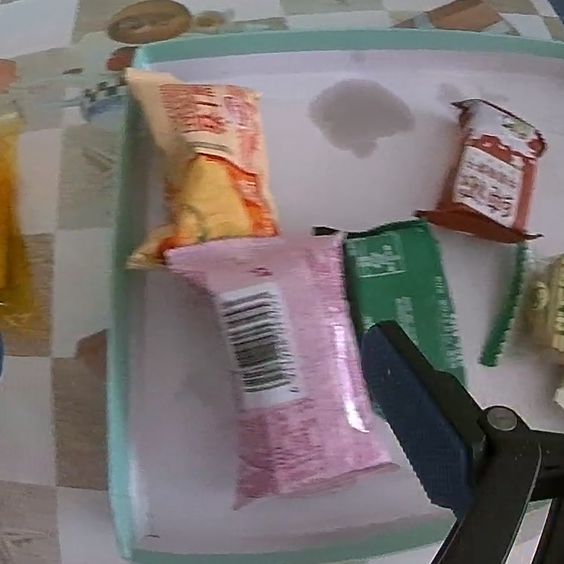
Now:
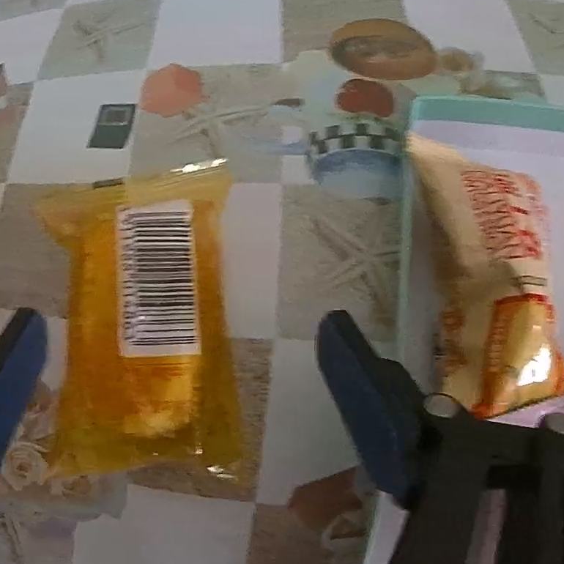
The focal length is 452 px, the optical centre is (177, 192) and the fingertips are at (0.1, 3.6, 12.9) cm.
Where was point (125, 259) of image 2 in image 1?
out of view
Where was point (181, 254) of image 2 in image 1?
out of view
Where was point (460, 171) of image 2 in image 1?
[160, 85]
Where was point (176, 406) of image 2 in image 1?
out of view
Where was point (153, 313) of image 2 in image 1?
out of view
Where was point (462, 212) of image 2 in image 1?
[156, 111]
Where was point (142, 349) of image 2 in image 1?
out of view
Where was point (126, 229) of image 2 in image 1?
out of view
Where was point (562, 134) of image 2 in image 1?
[288, 53]
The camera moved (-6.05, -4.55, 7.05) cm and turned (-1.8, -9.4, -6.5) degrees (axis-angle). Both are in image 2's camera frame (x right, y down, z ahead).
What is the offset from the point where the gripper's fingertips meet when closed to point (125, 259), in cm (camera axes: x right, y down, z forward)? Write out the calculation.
Same point in image 1: out of view, so can't triangulate
Depth by eye ≈ 13.6 cm
Right of the camera = (x - centre x) × depth / focal length = (125 - 177) × 13.6 / 452 = -1.6 cm
Down from the camera = (y - centre y) × depth / focal length = (259 - 192) × 13.6 / 452 = 2.0 cm
From the fingertips = (right, down, depth) - fingertips = (-1.6, 2.0, 13.6) - (0.1, 3.6, 12.9) = (-1.7, -1.6, 0.7) cm
Between the fingers? maybe
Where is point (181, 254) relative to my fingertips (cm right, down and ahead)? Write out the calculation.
Same point in image 1: out of view, so can't triangulate
Depth by eye ≈ 13.9 cm
Right of the camera = (x - centre x) × depth / focal length = (181 - 177) × 13.9 / 452 = 0.1 cm
Down from the camera = (y - centre y) × depth / focal length = (254 - 192) × 13.9 / 452 = 1.9 cm
From the fingertips = (right, down, depth) - fingertips = (0.1, 1.9, 13.9) - (0.1, 3.6, 12.9) = (0.0, -1.7, 1.0) cm
Between the fingers? maybe
